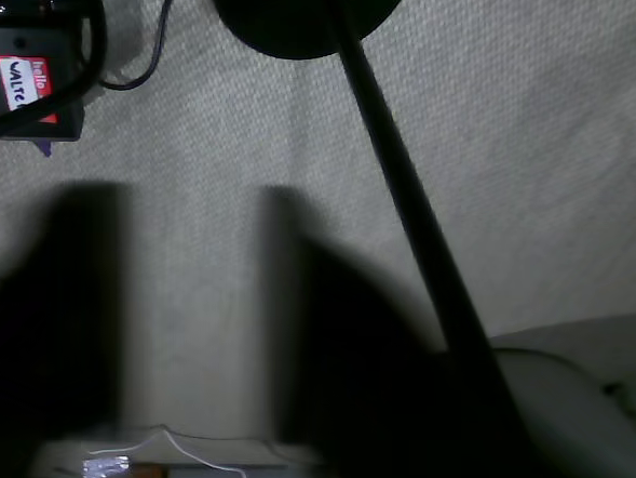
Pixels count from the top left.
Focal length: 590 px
In this image, the depth of the spot at pixel [624, 63] is roughly 0.740 m.
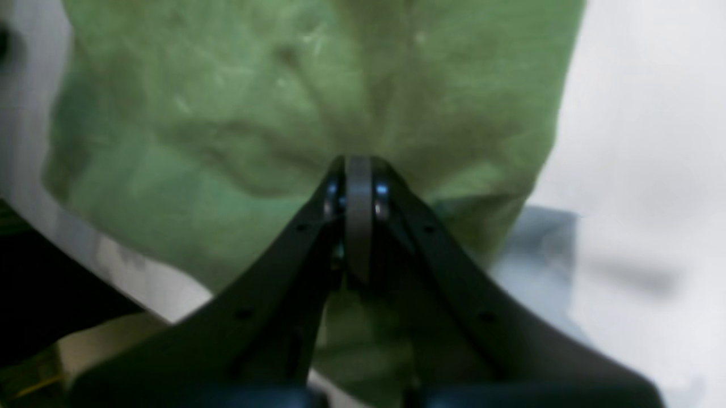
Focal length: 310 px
In this image, the depth of the spot at pixel [482, 115] is roughly 0.105 m.
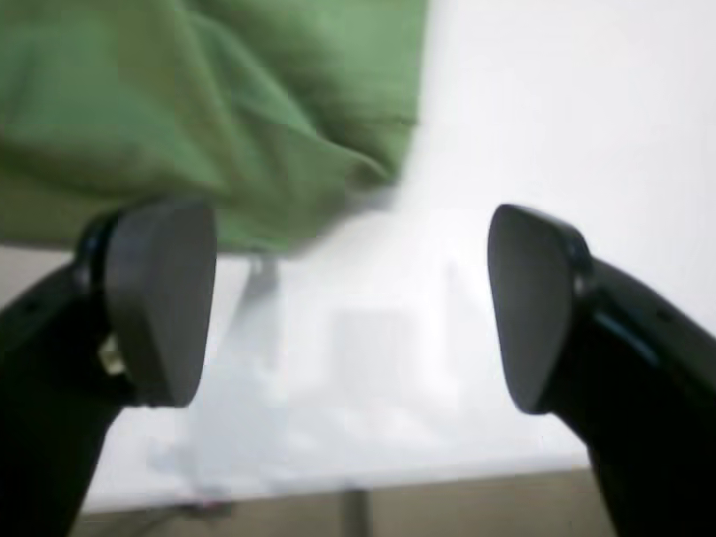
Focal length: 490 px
In this image, the depth of the spot at pixel [401, 49] is roughly 0.187 m.
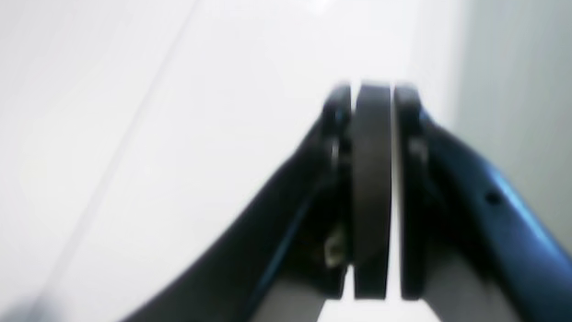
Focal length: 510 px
In this image, the depth of the spot at pixel [173, 23] is roughly 0.482 m.
